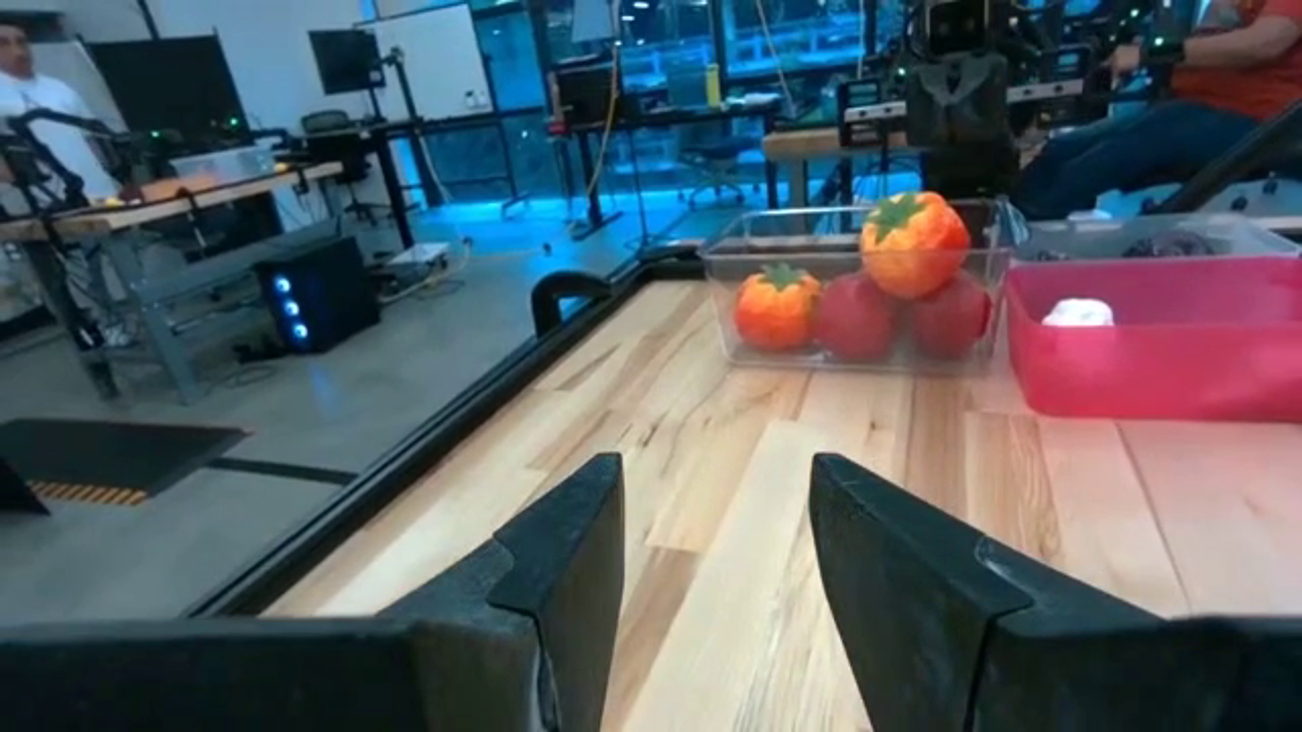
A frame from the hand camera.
Operator: What's the large red ball @ (857, 308)'s width? No need to be exact.
Robot: Around 6 cm across.
Operator: what is distance of the large red ball @ (857, 308) to the camera
No need to be exact.
Robot: It's about 50 cm away.
Operator: distance camera the red tray
No need to be exact.
Robot: The camera is 39 cm from the red tray.
